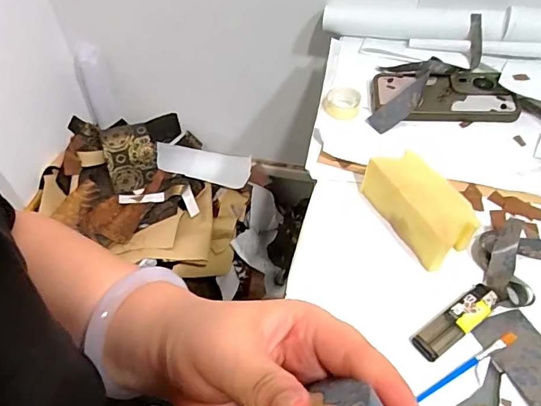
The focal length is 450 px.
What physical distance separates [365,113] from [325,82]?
9.7 centimetres

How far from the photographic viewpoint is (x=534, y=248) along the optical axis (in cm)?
39.6

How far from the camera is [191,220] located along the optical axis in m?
0.839

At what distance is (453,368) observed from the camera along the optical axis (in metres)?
0.334

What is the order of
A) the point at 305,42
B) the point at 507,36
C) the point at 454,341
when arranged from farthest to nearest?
the point at 305,42
the point at 507,36
the point at 454,341

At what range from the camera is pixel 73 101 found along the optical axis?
2.954 feet

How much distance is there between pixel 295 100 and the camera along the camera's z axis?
31.33 inches

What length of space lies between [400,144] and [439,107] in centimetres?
6.3

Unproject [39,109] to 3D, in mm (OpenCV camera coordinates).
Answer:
(-455, -184, 887)

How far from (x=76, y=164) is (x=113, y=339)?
0.692 m

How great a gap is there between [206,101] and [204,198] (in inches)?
7.33

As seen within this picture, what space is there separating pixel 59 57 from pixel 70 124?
5.60 inches

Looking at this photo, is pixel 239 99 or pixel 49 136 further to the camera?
pixel 49 136

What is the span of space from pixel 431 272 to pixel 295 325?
0.215m

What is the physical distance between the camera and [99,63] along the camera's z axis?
844 millimetres

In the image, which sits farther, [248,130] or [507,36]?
[248,130]

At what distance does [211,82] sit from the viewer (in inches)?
31.95

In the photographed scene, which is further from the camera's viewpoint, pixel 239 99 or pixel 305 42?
pixel 239 99

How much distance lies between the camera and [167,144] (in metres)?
0.950

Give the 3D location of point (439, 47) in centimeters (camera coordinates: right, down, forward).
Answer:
(22.5, -20.7, 59.3)

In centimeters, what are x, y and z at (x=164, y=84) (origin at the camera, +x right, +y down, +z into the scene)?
(-20.0, -22.4, 84.8)

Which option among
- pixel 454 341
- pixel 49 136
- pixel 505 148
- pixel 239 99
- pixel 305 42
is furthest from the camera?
pixel 49 136

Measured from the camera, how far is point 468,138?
0.499 meters
